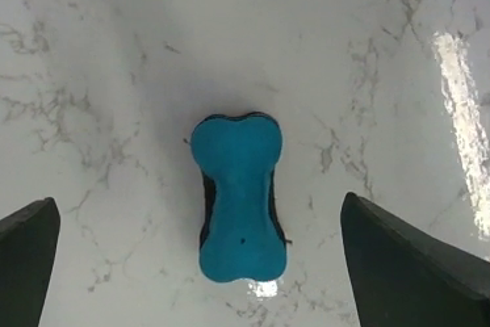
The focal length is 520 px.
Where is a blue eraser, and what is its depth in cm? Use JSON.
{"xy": [237, 150], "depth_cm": 20.6}
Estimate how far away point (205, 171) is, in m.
0.212
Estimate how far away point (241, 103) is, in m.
0.225
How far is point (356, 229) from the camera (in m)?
0.138
